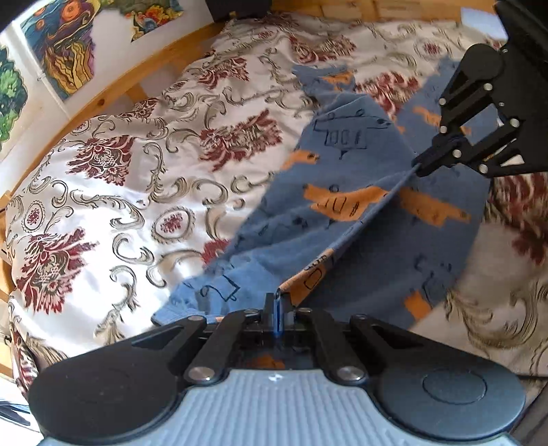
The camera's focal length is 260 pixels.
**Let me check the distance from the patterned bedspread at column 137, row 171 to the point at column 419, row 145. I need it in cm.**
Going straight from the patterned bedspread at column 137, row 171 to the point at column 419, row 145 covers 47.2cm.

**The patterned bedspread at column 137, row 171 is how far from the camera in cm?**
The patterned bedspread at column 137, row 171 lies at roughly 41.8cm from the camera.

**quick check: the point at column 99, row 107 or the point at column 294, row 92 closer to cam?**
Looking at the point at column 99, row 107 and the point at column 294, row 92, the camera sits closer to the point at column 294, row 92.

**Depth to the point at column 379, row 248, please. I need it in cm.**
The point at column 379, row 248 is at a depth of 21.0cm.

